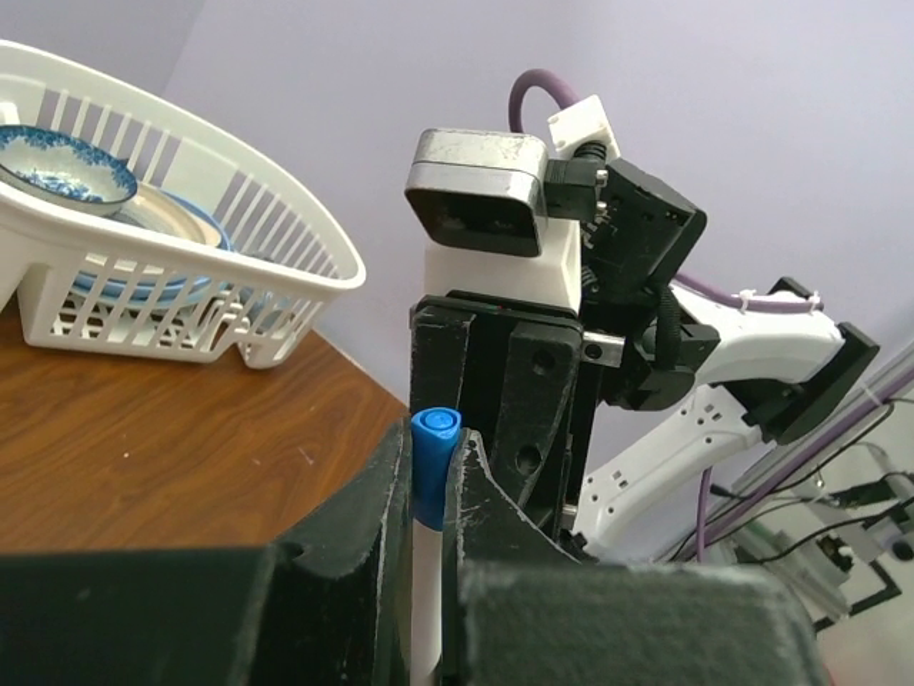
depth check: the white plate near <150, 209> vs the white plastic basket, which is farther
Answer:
The white plate lies farther out.
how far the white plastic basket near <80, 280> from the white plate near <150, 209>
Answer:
They're about 21.6 cm apart.
